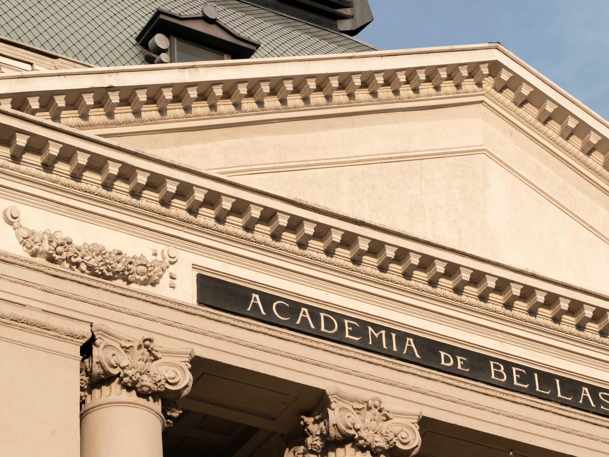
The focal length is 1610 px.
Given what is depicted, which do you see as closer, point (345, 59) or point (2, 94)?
point (2, 94)

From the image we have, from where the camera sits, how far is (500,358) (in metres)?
25.9

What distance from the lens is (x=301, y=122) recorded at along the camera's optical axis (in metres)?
26.6

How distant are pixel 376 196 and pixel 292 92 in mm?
2242

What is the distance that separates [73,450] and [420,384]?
6.12 m

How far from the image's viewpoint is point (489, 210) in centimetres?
2785

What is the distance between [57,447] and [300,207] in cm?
579

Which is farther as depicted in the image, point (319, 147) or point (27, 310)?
point (319, 147)

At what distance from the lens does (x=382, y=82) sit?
27691mm

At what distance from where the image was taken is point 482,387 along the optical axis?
25.4 meters

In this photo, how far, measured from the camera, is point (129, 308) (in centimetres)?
2269

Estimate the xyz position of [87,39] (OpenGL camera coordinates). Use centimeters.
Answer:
(-441, 384, -3280)

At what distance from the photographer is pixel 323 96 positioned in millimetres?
26865

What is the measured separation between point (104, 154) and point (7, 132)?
1.46 meters

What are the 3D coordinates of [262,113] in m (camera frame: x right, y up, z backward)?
(-0.67, 1.85, -25.98)

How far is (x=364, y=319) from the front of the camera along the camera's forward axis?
2486cm

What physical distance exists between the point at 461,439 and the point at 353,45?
52.8 feet

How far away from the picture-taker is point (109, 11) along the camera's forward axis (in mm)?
34243

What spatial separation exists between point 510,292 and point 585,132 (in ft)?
15.0

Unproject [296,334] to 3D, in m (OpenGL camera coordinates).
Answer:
(-0.12, -1.58, -23.94)

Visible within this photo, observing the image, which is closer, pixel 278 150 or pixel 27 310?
pixel 27 310
